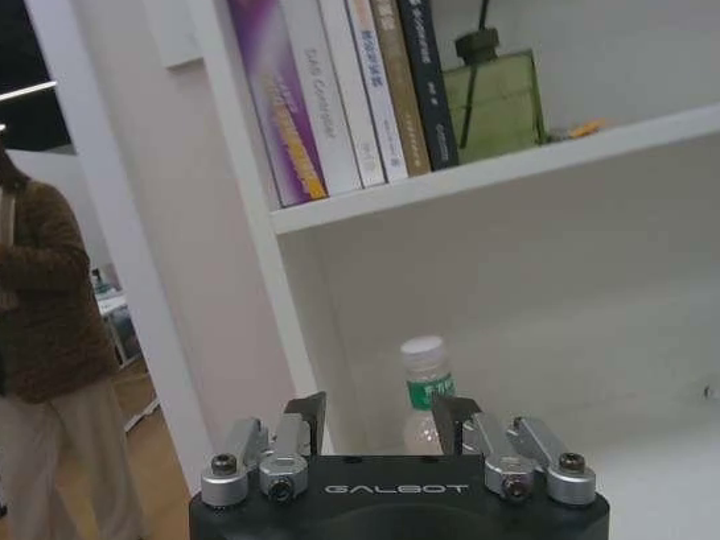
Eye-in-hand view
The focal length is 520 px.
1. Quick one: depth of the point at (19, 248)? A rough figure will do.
Approximately 1.37 m
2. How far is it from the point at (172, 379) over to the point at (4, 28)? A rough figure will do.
Approximately 5.57 m
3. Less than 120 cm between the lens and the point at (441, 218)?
Yep
